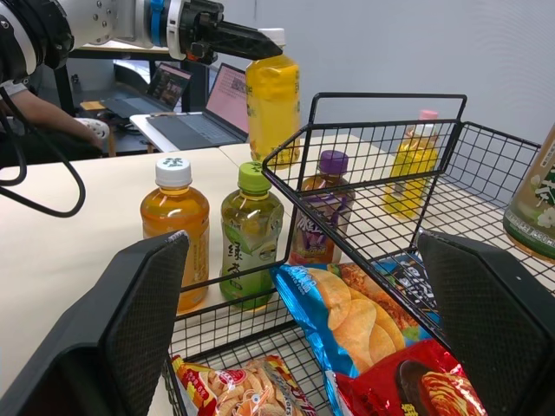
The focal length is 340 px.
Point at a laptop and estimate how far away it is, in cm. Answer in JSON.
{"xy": [222, 125], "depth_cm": 123.0}
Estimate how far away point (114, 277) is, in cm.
6.8
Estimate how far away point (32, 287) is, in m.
0.35
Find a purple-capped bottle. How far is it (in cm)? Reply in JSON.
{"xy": [313, 247], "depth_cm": 37.0}
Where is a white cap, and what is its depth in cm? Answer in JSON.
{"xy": [172, 169], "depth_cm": 27.6}
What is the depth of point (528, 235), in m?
0.22
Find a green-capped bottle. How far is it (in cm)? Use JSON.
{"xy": [251, 210], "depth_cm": 30.1}
